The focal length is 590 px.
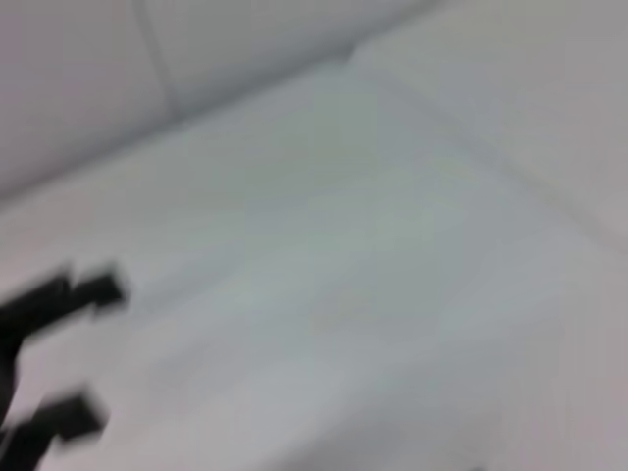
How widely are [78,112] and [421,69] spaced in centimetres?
36.1

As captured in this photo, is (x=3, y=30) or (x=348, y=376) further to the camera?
(x=3, y=30)

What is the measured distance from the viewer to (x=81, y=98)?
599 millimetres

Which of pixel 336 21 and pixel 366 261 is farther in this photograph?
pixel 336 21

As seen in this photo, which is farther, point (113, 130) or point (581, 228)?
point (113, 130)

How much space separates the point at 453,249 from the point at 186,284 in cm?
20.9

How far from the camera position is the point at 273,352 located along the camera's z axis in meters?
0.404

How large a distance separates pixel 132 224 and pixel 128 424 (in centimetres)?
21.2

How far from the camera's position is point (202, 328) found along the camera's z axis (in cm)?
43.4

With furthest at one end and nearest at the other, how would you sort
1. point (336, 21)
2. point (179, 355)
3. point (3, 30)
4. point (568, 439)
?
point (336, 21), point (3, 30), point (179, 355), point (568, 439)

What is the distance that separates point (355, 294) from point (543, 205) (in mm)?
163

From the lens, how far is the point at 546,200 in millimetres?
463

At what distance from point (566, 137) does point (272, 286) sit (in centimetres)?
28.4

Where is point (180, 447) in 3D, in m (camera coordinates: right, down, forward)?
(-0.085, 0.128, 0.364)

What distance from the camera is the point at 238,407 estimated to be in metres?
0.377

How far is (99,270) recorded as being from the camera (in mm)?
503

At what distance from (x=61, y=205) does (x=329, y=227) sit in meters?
0.280

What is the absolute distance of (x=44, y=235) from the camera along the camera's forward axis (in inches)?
21.88

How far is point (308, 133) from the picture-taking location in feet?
1.971

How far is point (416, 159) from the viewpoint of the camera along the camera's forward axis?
53.5 centimetres

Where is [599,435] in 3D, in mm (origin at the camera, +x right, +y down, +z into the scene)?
(148, 106, 320)

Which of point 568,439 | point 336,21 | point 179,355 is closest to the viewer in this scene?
point 568,439

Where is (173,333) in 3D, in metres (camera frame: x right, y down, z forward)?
(-0.108, 0.070, 0.436)
